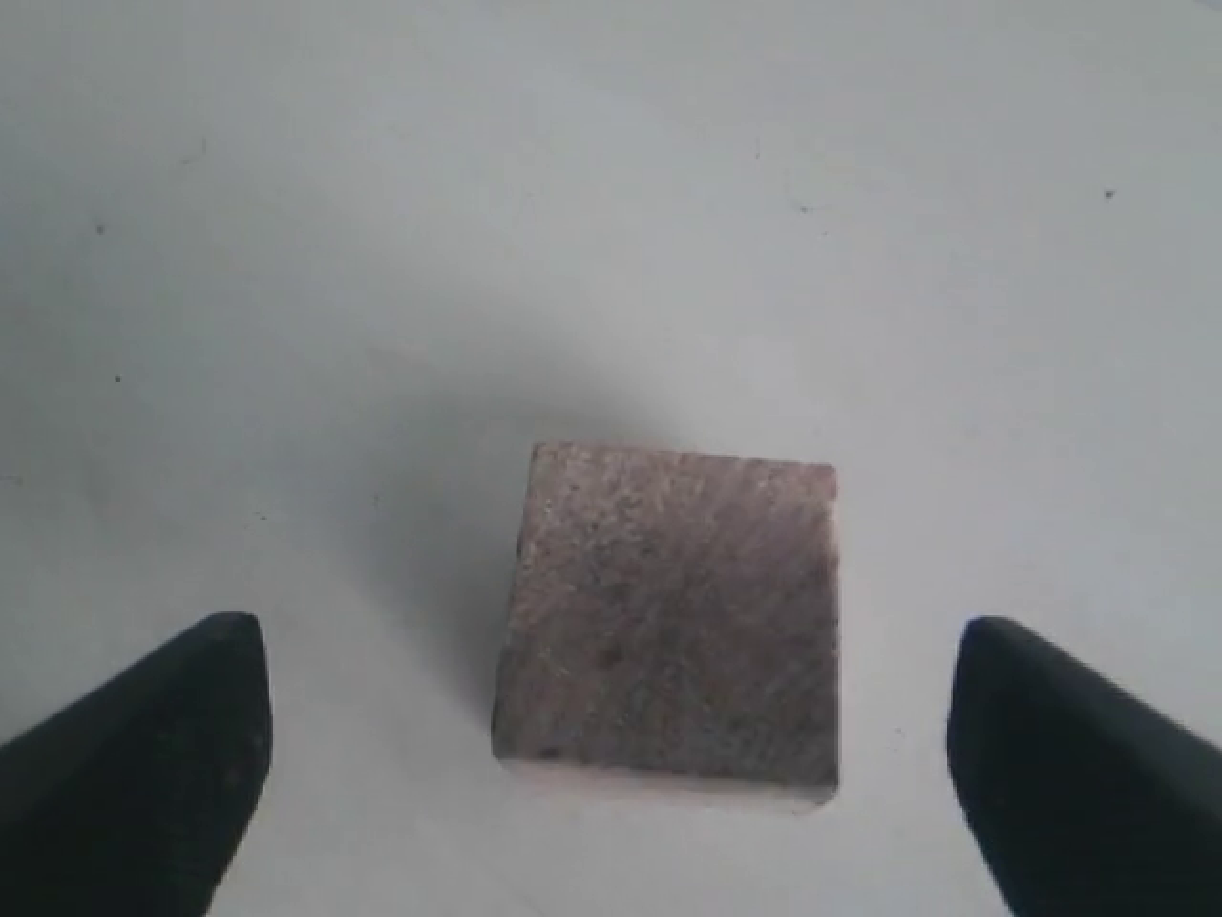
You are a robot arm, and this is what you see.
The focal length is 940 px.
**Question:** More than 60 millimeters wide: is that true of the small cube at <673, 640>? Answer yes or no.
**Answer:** No

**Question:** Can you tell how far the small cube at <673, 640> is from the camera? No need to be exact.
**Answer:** Around 0.13 meters

